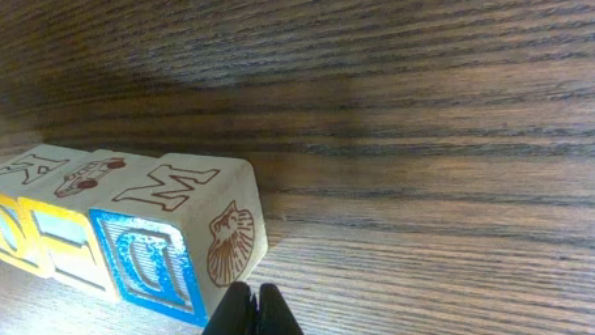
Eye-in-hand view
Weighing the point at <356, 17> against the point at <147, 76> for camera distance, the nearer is the point at <356, 17>.
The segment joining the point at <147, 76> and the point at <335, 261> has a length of 70 mm.
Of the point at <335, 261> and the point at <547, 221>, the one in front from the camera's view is the point at <547, 221>.
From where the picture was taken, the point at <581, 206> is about 82 mm away.
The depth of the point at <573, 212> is 83 mm.
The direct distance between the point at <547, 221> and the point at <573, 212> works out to 5 mm.
